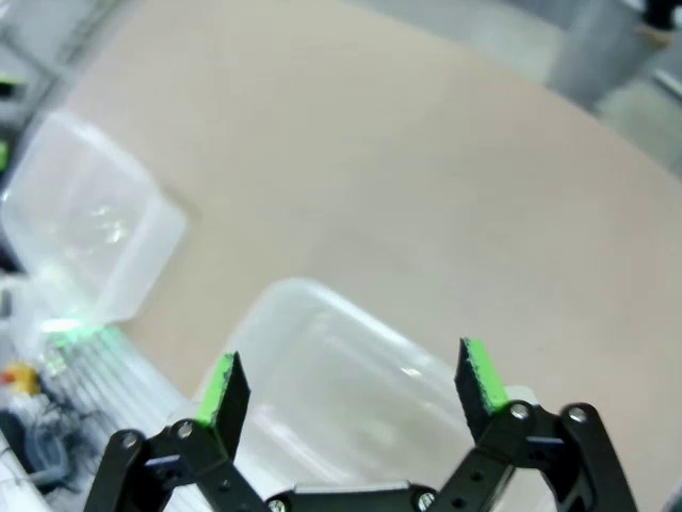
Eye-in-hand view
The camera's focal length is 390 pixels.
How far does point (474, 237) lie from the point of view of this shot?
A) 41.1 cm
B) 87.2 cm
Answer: A) 41.1 cm
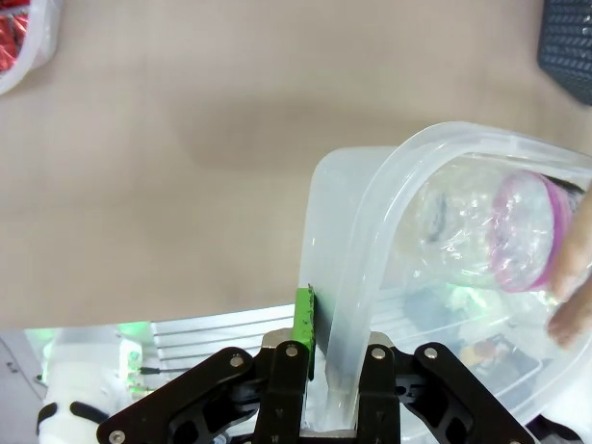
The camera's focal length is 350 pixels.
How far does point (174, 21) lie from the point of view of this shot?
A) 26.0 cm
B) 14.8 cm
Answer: A) 26.0 cm
